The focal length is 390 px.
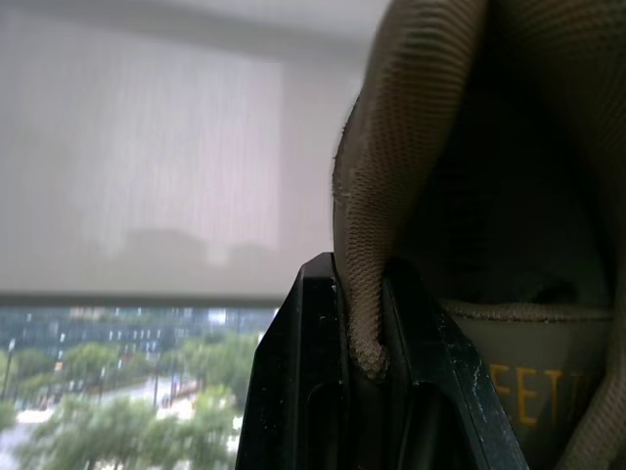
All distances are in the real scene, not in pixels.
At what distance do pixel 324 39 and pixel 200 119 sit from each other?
341mm

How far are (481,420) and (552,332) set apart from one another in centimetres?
3.7

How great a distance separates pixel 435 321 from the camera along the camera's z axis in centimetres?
6.9

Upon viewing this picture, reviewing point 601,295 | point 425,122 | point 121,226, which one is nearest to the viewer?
point 425,122

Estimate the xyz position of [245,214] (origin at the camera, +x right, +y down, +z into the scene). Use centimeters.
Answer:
(-14.3, -4.6, 79.9)

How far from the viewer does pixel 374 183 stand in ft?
0.22

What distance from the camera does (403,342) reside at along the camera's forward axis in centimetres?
6.6

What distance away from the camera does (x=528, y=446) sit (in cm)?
8.2

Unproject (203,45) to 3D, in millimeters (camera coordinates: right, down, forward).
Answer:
(-232, -400, 796)

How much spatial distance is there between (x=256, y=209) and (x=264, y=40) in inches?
14.49

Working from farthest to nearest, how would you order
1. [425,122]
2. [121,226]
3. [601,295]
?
[121,226] > [601,295] > [425,122]

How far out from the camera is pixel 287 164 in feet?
2.69

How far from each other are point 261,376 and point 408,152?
0.04 m

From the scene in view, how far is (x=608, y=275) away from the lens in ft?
0.30

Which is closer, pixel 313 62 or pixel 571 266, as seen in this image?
pixel 571 266

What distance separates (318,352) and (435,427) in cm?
2.2

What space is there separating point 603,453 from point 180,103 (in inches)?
32.55

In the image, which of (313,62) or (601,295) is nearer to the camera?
(601,295)

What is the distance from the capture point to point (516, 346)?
0.269ft

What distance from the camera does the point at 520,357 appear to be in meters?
0.08

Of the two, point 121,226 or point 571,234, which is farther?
point 121,226

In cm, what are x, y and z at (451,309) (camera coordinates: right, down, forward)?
(2.9, 1.5, 8.1)

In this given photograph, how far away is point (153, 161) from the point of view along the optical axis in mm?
724
